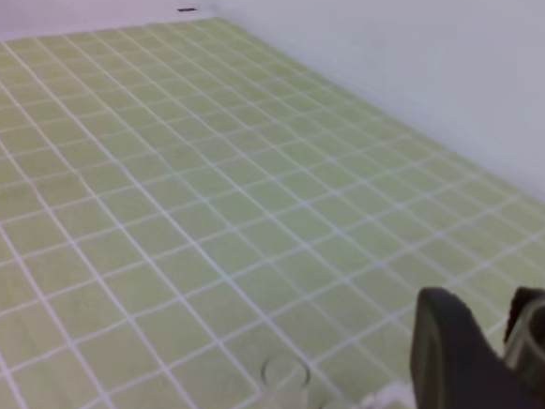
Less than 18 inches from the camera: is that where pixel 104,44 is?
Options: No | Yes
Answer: No
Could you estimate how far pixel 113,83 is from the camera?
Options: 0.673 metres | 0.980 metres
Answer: 0.673 metres
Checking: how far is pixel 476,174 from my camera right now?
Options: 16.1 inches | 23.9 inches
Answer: 23.9 inches
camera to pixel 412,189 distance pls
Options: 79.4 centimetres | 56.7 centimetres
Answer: 56.7 centimetres
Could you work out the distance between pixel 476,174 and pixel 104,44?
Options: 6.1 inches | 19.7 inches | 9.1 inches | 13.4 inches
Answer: 19.7 inches
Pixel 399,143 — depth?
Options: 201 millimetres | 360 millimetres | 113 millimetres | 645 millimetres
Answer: 645 millimetres
